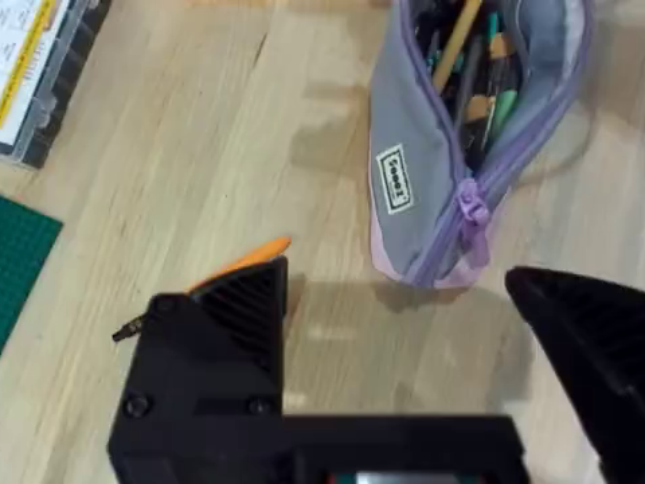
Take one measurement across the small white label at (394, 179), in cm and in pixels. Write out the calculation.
Real span ≈ 4.0 cm
Opposite edges: (388, 148), (401, 210)
Apparent span = √((401 − 388)² + (210 − 148)²) = 63 px
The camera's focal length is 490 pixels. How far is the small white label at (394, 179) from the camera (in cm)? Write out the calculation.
Distance = focal length × real span ÷ apparent span = 490 × 4.0 ÷ 63 = 31.1 cm
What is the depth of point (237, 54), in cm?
38.9
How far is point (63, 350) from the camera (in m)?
0.364
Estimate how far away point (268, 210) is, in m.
0.364
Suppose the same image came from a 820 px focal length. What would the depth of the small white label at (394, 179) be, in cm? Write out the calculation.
Distance = focal length × real span ÷ apparent span = 820 × 4.0 ÷ 63 = 52.1 cm
